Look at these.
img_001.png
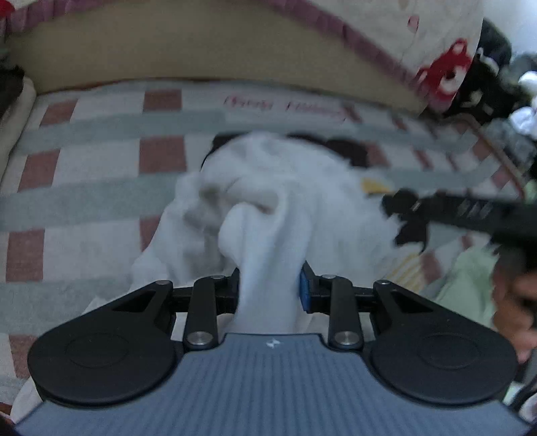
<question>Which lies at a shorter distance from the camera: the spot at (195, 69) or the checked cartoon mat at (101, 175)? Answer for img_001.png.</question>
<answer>The checked cartoon mat at (101, 175)</answer>
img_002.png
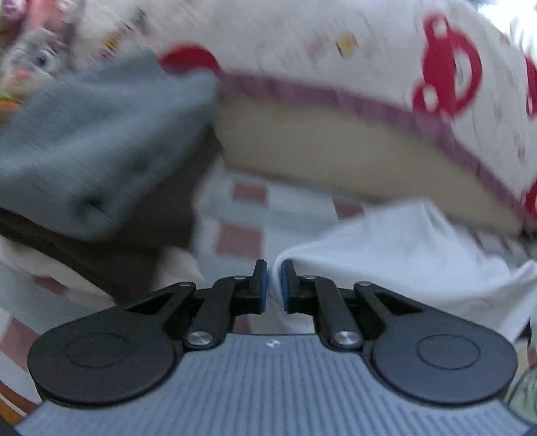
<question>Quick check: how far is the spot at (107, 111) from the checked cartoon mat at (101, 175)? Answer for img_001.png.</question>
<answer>Roughly 14.0 centimetres</answer>
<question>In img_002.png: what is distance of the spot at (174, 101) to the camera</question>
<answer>Roughly 25.6 centimetres</answer>
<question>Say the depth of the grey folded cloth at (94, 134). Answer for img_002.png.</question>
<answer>Roughly 16.3 centimetres</answer>
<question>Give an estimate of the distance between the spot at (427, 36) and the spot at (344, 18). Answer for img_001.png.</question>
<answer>Roughly 25.0 centimetres</answer>
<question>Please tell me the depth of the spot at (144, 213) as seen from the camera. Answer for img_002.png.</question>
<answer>Roughly 17.7 centimetres</answer>
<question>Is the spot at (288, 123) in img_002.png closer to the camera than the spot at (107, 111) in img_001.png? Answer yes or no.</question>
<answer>No</answer>
